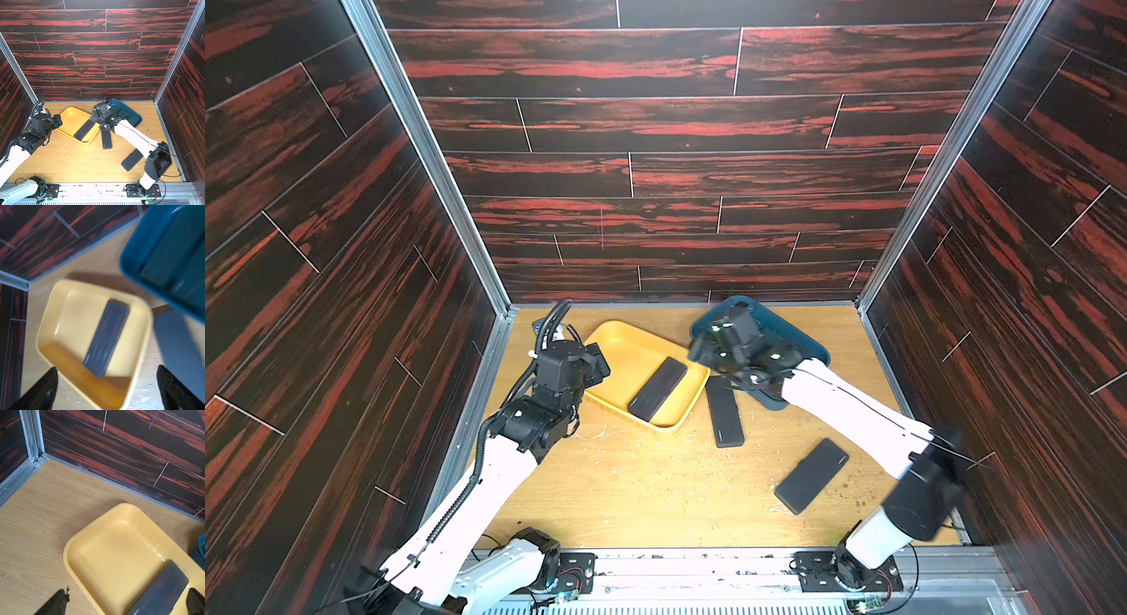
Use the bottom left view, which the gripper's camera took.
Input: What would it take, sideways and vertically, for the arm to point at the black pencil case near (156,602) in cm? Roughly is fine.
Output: 8 cm right, then 24 cm down
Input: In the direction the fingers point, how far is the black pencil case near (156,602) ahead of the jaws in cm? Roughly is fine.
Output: approximately 15 cm
